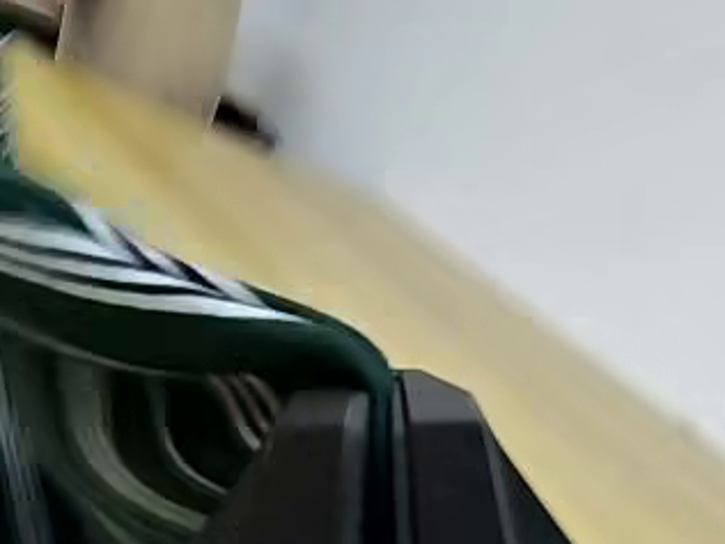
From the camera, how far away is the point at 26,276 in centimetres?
12.4

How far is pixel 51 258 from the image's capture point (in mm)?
123

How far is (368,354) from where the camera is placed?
0.10 metres

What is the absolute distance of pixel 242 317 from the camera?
0.10 meters

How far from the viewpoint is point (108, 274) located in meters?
0.12

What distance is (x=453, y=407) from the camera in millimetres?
82

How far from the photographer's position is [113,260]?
11.9 cm

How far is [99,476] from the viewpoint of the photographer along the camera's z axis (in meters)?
0.14

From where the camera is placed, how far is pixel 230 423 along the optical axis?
0.359ft
